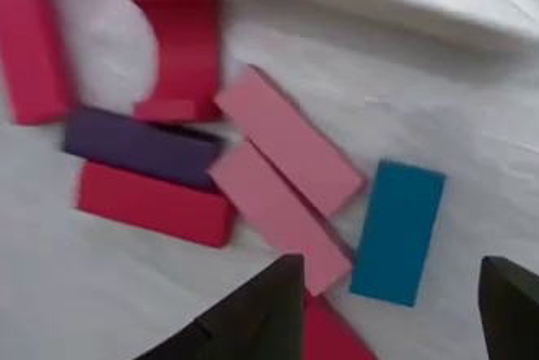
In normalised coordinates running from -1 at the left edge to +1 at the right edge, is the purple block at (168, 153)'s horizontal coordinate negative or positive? negative
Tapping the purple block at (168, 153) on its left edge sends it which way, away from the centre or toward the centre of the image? toward the centre
